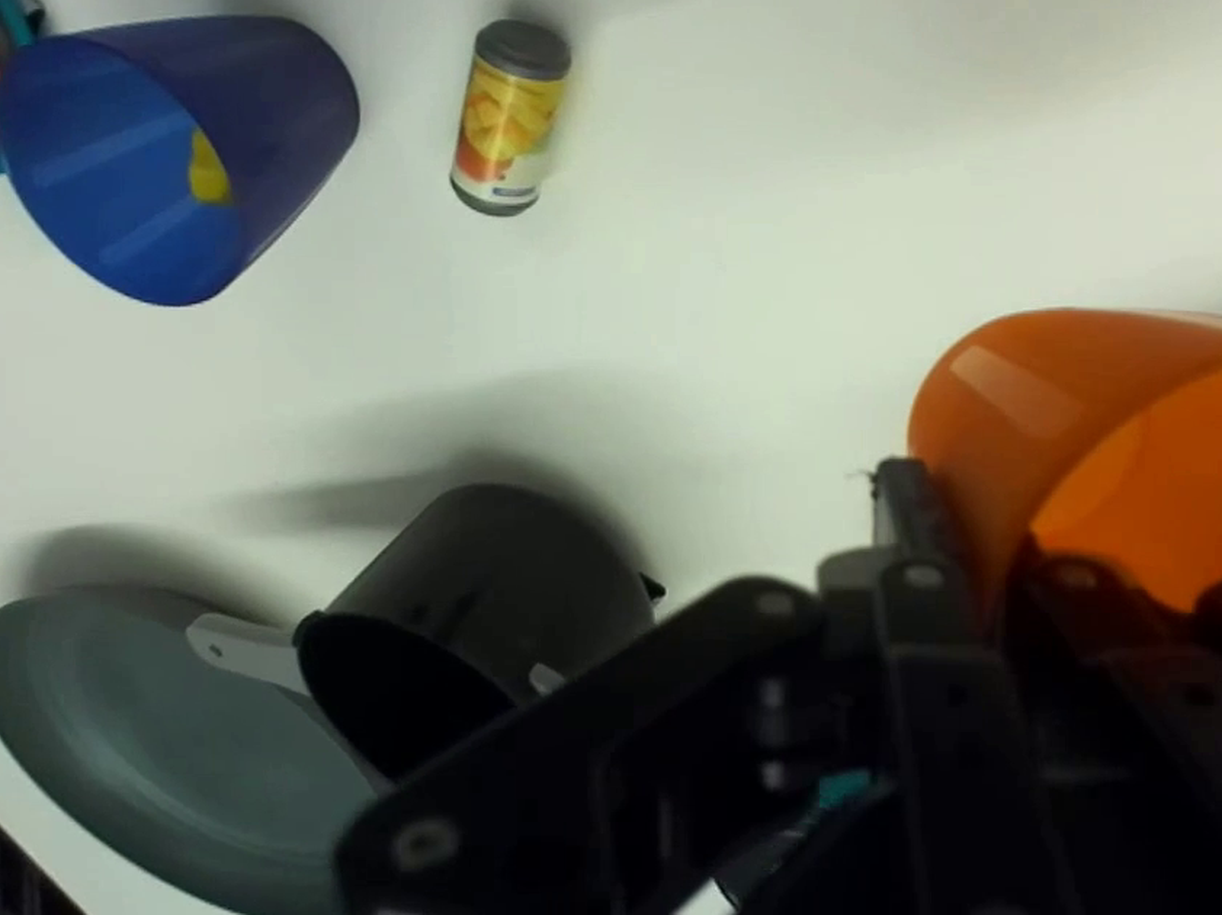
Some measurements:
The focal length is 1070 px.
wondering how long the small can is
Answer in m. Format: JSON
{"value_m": 0.056}
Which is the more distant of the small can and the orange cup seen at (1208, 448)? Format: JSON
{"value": "small can"}
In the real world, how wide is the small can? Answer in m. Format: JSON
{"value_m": 0.025}
